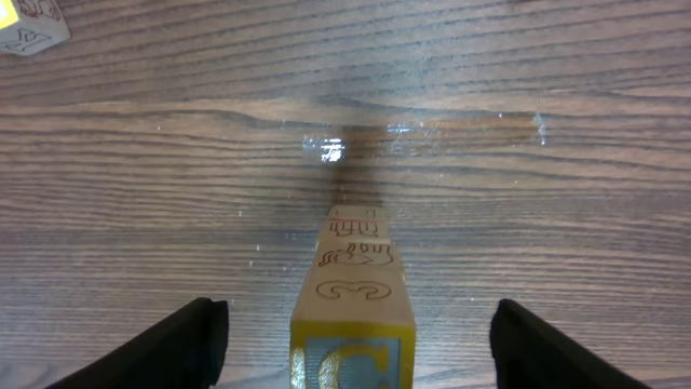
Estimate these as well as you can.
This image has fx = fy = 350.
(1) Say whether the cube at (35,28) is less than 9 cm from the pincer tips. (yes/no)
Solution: no
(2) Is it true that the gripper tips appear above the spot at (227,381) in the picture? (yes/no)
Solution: yes
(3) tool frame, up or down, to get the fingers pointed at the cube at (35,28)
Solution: up
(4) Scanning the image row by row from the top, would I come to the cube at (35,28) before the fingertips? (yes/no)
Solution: yes
